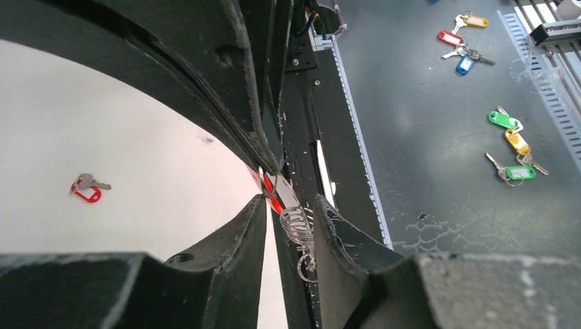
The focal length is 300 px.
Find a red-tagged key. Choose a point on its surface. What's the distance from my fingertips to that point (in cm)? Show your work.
Where the fingertips would meet: at (289, 200), depth ≈ 14.9 cm
Red-tagged key: at (454, 40), depth ≈ 54.5 cm
Forward = object depth - fingertip depth = 54.5 - 14.9 = 39.6 cm
Right of the fingertips ≈ 30.5 cm
Down from the fingertips ≈ -25.1 cm
Distance = √(forward² + right² + down²) = √(39.6² + 30.5² + (-25.1)²) = 55.9 cm
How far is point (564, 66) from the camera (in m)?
0.537
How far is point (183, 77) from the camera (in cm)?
8.2
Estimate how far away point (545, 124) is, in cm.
49.6
